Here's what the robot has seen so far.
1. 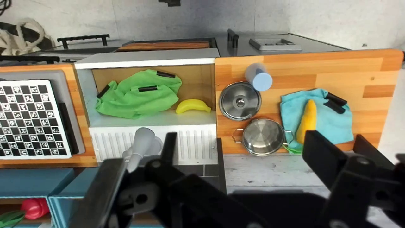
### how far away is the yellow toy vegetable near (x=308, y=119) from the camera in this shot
About 50.9 centimeters.

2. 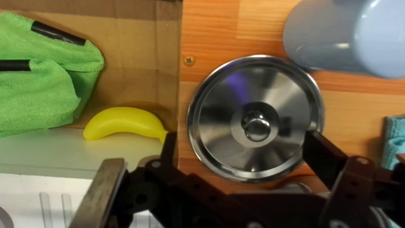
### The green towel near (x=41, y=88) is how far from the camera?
About 23.0 centimeters.

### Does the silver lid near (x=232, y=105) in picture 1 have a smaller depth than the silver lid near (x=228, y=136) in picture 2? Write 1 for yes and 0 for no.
0

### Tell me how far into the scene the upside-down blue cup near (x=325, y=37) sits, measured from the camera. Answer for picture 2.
About 10.7 centimeters.

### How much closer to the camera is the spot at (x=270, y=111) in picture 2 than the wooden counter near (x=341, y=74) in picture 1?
33.9 centimeters.

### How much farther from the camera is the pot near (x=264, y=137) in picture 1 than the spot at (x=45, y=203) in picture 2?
36.3 centimeters.

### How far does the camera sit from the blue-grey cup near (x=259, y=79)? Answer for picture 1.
About 45.1 centimeters.

